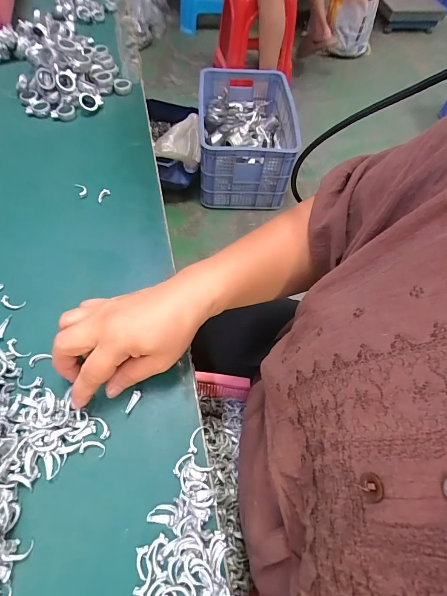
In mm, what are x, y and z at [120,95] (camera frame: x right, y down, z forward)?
(-157, -308, 497)

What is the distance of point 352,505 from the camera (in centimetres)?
17.6

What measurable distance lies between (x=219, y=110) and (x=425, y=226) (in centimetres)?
129.4

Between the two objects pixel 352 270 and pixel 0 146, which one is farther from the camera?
pixel 0 146

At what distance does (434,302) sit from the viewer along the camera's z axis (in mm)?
175

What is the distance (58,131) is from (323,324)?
448mm

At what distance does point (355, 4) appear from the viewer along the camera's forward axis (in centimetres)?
204.6

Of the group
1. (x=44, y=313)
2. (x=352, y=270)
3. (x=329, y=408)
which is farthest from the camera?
(x=44, y=313)

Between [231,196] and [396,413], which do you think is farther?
[231,196]

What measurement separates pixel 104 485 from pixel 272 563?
16.3 cm

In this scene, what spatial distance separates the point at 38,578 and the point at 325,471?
21.1 centimetres

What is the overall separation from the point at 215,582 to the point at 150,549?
0.050 metres

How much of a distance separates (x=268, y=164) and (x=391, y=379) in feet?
3.748

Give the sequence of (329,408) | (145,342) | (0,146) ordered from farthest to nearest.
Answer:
(0,146)
(145,342)
(329,408)

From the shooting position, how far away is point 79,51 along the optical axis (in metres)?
0.454

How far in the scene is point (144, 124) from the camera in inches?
18.53

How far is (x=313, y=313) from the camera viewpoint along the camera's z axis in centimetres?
24.9

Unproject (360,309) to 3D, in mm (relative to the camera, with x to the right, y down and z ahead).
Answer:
(84, 7, 204)

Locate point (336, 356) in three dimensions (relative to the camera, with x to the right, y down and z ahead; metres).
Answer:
(0.070, 0.036, 0.207)

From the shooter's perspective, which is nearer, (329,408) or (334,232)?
(329,408)

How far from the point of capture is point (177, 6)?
5.862ft

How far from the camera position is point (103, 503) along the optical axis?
0.826 feet

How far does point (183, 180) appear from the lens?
4.153 feet
